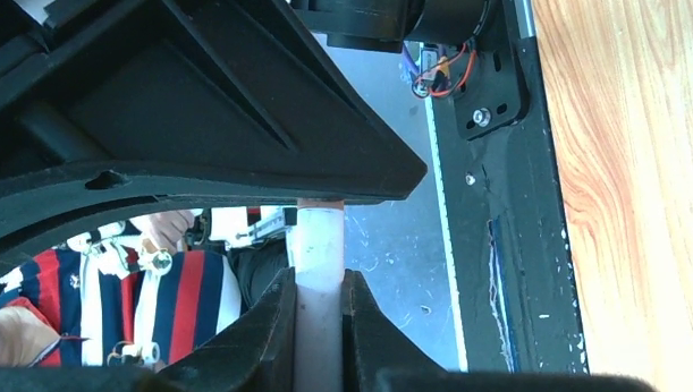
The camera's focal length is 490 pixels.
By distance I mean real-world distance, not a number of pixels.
As the crow flies, the spot at pixel [658, 305] to the spot at pixel [366, 9] is 23.6 centimetres.
Comparing how far the spot at pixel [658, 305] and the spot at pixel [380, 18] are from the camera, the nearer is the spot at pixel [658, 305].
For the spot at pixel [366, 9] versus the spot at pixel [226, 271], the deeper object is the spot at pixel [226, 271].
Of the spot at pixel [107, 2] and the spot at pixel [484, 141], the camera is closer to the spot at pixel [107, 2].
A straight line from the spot at pixel [484, 141] to the spot at pixel [107, 2] would be 31.5 centimetres long.
The distance from the camera to the spot at pixel [28, 159] is 10.7 centimetres.
